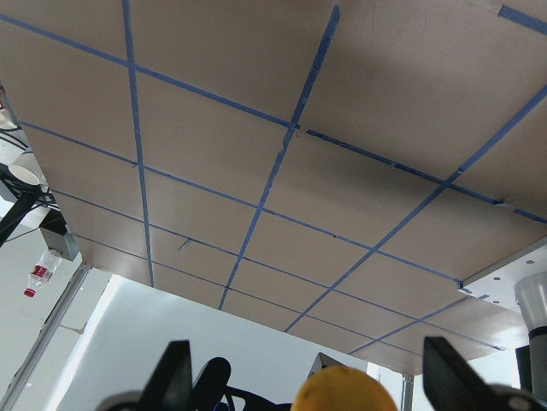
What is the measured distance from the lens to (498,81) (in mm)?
431

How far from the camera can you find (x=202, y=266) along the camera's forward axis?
1082 mm

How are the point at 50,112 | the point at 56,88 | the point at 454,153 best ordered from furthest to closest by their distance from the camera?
the point at 50,112
the point at 56,88
the point at 454,153

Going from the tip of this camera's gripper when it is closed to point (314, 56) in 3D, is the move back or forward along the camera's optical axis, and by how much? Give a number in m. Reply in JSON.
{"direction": "forward", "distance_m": 0.306}

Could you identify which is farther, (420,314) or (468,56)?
(420,314)

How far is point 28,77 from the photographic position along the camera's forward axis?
0.63 metres

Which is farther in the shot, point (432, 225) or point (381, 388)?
point (432, 225)

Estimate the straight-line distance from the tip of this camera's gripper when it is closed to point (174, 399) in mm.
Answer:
56

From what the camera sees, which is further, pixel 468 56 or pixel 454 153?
pixel 454 153

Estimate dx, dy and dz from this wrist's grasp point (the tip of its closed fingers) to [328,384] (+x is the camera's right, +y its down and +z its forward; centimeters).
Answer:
(0.8, 0.9, -1.2)

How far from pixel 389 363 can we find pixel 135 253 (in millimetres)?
906

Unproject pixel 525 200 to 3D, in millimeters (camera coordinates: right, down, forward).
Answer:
(357, -7, 566)

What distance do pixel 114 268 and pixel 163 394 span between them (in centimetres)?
128.4

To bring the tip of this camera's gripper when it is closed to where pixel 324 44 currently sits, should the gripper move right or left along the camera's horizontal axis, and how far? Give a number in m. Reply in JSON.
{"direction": "right", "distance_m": 0.044}

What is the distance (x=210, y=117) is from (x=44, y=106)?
12.41 inches

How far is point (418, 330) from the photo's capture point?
41.41 inches

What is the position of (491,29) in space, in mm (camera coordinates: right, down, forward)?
(213, -173, 389)

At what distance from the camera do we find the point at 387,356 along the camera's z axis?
4.243 ft

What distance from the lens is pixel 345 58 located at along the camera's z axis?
1.501ft

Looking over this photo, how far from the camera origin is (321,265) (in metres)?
0.89

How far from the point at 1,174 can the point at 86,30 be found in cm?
74.0

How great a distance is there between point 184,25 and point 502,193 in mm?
486

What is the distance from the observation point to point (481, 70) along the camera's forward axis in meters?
0.43

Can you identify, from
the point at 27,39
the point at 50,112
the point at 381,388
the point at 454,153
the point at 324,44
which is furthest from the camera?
the point at 50,112

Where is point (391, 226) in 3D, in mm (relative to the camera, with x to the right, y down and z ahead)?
(205, 37, 704)

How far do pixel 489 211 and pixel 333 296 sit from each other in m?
0.50

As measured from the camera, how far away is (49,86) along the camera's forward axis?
0.64m
